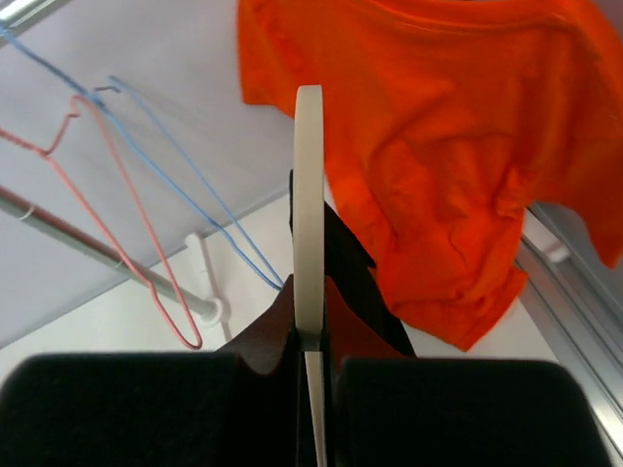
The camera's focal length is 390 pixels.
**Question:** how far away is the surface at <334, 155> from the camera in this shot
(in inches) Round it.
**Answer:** Estimated at 24 in.

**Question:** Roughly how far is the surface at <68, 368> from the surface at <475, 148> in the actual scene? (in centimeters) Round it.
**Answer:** Estimated: 47 cm.

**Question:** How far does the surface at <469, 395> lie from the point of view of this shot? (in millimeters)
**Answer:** The camera is 32 mm from the surface at <469, 395>.

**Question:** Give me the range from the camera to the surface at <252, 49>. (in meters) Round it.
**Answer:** I'd estimate 0.50 m.

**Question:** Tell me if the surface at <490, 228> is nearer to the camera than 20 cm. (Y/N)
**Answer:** N.

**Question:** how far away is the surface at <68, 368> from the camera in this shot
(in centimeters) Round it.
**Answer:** It's about 3 cm away.

